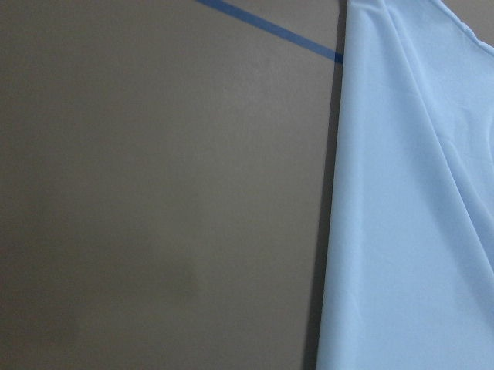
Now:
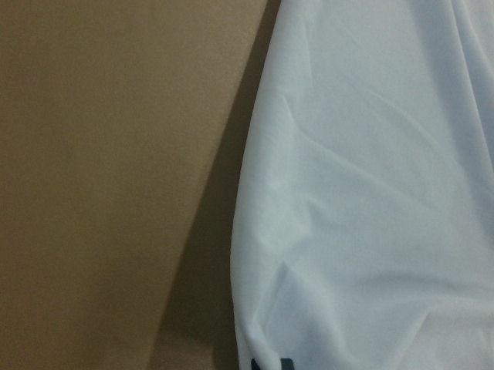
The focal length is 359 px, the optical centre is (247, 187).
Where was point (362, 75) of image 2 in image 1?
[404, 301]
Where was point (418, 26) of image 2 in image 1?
[439, 227]
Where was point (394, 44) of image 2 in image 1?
[423, 256]
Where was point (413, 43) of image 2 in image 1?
[437, 246]
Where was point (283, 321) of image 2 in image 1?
out of view
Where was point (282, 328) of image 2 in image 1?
out of view
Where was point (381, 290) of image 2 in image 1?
out of view
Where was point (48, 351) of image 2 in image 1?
out of view
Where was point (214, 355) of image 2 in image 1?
out of view
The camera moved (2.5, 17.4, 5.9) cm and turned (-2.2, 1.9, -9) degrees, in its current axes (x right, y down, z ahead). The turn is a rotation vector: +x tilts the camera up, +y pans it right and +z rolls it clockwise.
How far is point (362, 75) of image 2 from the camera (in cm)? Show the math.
In image 1: (404, 301)
Lens distortion: small
Without the rotation = (404, 301) rotated by (2.2, -1.9, 9) degrees = (370, 306)
Parallax in y = 306 − 75 = 231 px
Pixels from centre = 306 − 187 = 119 px
Depth = (focal length × move down − pixels from centre × move ahead) / parallax = (359 × 17.4 − 119 × 5.9) / 231 = (6246.6 − 702.1) / 231 = 5544.5 / 231 = 24.0 cm
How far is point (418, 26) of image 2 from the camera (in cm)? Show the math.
In image 1: (439, 227)
Lens distortion: small
Without the rotation = (439, 227) rotated by (2.2, -1.9, 9) degrees = (416, 241)
Parallax in y = 241 − 26 = 215 px
Pixels from centre = 241 − 187 = 54 px
Depth = (focal length × move down − pixels from centre × move ahead) / parallax = (359 × 17.4 − 54 × 5.9) / 215 = (6246.6 − 318.6) / 215 = 5928 / 215 = 27.6 cm
